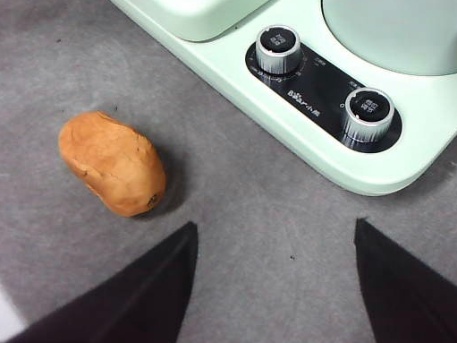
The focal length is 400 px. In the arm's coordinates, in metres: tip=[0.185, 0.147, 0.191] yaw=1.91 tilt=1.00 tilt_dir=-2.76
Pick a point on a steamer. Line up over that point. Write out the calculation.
Steamer: at (410, 4)
Where the gripper would land: (286, 338)
Gap right in the image ≈ 0.081 m
Gap up in the image ≈ 0.170 m
Image right, in the arm's axes = (cos(yaw), sin(yaw)) = (cos(1.91), sin(1.91)) = (-0.333, 0.943)
Image up, in the arm's axes = (-sin(yaw), cos(yaw)) = (-0.943, -0.333)
Move = gap right * image right + gap up * image up = 0.081 * (-0.333, 0.943) + 0.170 * (-0.943, -0.333) = (-0.187, 0.020) m
Target = tip + move = (0.185, 0.147) + (-0.187, 0.020) = (-0.002, 0.167) m
Length of the move = sqrt((-0.187)^2 + 0.020^2) = 0.188 m
Lined up already (within 0.02 m)? 0.188 >= 0.02, so no
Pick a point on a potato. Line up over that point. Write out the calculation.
Potato: at (113, 161)
Where the gripper would land: (286, 338)
Gap right in the image ≈ -0.117 m
Gap up in the image ≈ 0.100 m
Image right, in the arm's axes = (cos(yaw), sin(yaw)) = (cos(1.91), sin(1.91)) = (-0.333, 0.943)
Image up, in the arm's axes = (-sin(yaw), cos(yaw)) = (-0.943, -0.333)
Move = gap right * image right + gap up * image up = -0.117 * (-0.333, 0.943) + 0.100 * (-0.943, -0.333) = (-0.055, -0.144) m
Target = tip + move = (0.185, 0.147) + (-0.055, -0.144) = (0.130, 0.003) m
Length of the move = sqrt((-0.055)^2 + (-0.144)^2) = 0.154 m
Lined up already (within 0.02 m)? 0.154 >= 0.02, so no
